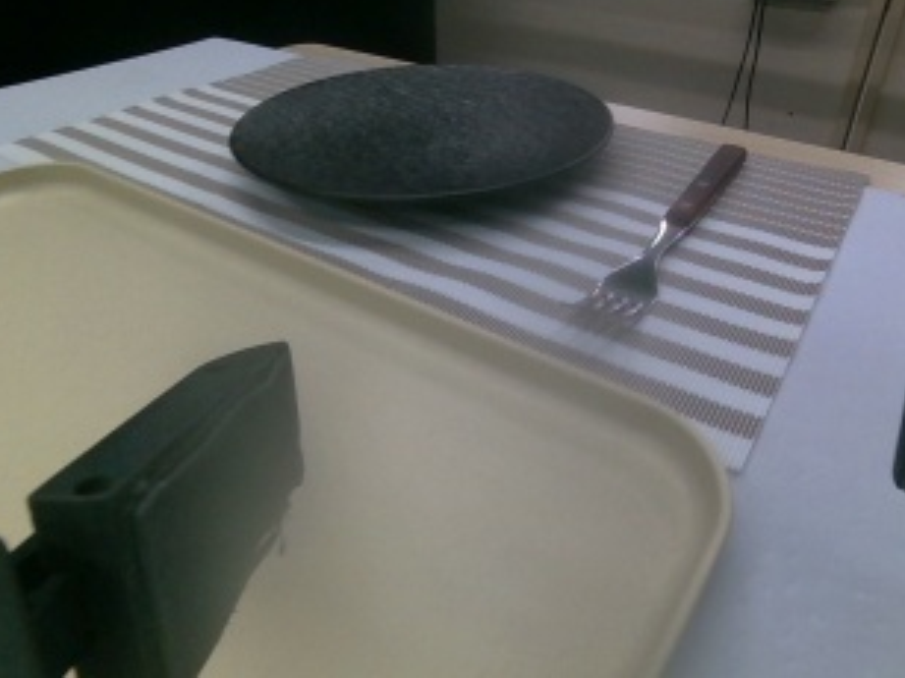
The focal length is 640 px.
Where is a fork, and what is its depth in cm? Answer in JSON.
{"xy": [614, 305], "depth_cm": 25.2}
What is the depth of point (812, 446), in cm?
19.3
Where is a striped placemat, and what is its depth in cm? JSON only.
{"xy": [499, 260], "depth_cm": 27.7}
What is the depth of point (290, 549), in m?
0.161
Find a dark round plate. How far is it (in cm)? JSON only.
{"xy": [408, 134], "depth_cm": 37.7}
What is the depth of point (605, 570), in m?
0.156
